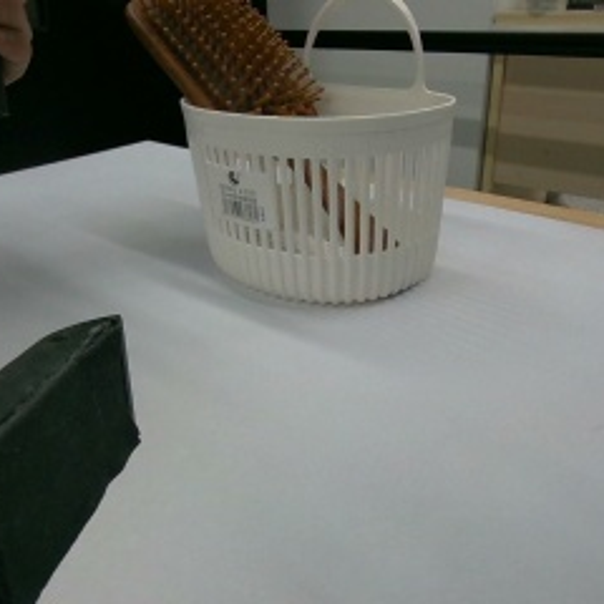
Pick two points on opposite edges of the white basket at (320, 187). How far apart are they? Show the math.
Real size ≈ 15.3 cm
Opposite edges: (207, 238), (451, 119)
Size in the image = √((451 - 207)² + (238 - 119)²) = 271 px
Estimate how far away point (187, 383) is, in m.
0.24
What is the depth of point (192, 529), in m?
0.18
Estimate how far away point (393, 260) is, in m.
0.30
